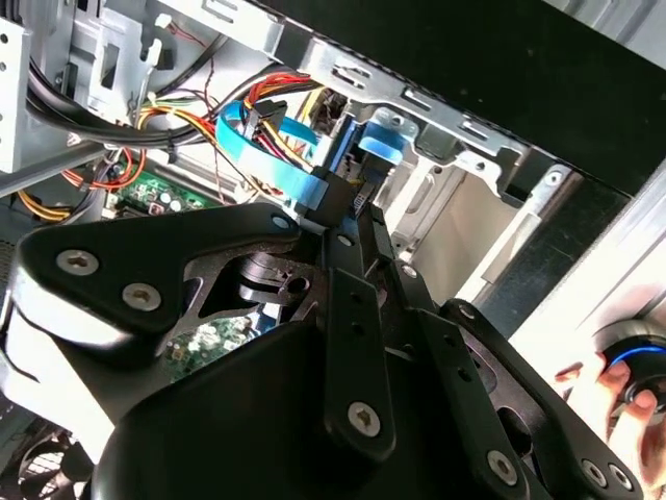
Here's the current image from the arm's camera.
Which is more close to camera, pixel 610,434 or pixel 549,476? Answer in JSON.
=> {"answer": "pixel 549,476"}
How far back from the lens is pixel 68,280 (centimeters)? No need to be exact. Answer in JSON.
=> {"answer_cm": 7}
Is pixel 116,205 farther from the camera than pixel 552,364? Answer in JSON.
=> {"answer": false}
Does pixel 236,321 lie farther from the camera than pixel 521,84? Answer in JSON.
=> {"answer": true}
